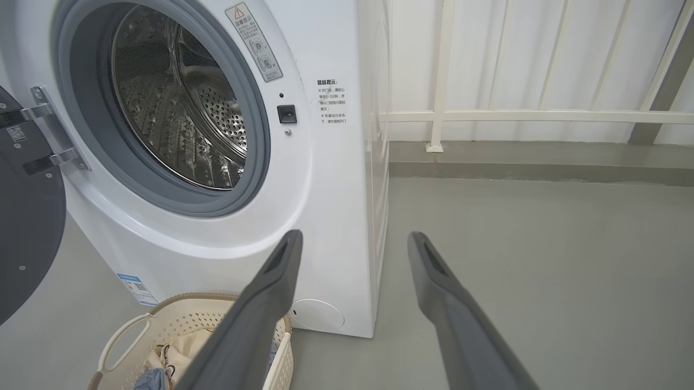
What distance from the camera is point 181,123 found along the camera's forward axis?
573 millimetres

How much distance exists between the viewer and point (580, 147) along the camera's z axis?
106.4 centimetres

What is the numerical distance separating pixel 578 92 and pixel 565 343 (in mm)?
919

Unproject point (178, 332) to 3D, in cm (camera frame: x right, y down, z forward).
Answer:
(-34.0, 27.4, 52.2)

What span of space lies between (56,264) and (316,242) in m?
1.014

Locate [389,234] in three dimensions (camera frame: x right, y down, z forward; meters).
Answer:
(0.130, 0.117, 0.813)

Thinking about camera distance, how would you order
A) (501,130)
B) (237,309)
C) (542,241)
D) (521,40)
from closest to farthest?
(237,309)
(542,241)
(521,40)
(501,130)

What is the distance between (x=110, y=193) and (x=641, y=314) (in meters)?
1.068

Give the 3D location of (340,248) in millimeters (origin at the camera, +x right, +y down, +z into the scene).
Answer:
(-10, 80, 402)

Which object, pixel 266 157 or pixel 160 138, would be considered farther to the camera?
pixel 160 138

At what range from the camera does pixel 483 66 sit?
0.956 meters

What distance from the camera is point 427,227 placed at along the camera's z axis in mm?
821

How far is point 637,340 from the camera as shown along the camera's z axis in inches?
18.47

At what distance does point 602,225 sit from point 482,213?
1.092 ft

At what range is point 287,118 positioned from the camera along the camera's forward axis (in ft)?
1.073

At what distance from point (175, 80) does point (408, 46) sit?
30.53 inches

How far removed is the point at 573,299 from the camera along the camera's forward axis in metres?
0.563

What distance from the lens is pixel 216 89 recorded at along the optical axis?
2.080ft

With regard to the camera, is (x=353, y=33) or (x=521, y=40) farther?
(x=521, y=40)

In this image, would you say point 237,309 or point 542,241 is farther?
point 542,241

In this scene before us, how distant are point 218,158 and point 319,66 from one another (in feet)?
1.370

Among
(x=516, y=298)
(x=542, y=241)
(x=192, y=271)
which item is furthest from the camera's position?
(x=542, y=241)

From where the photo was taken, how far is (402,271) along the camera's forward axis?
682 mm
